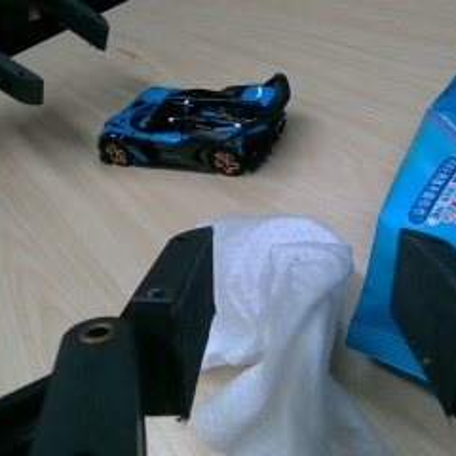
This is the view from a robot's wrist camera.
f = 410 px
Give me the range from the camera to the car. In cm, please. Reply in plain English. -> The depth is 27 centimeters.
